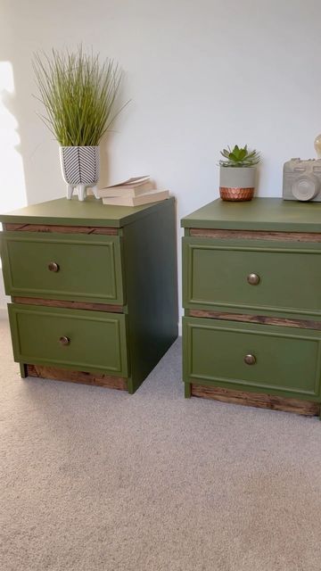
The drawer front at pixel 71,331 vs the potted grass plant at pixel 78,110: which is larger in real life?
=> the potted grass plant
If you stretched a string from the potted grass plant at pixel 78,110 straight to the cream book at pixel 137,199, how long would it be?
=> about 1.3 feet
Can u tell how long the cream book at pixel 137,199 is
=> about 0.7 feet
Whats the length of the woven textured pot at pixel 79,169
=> about 0.6 feet
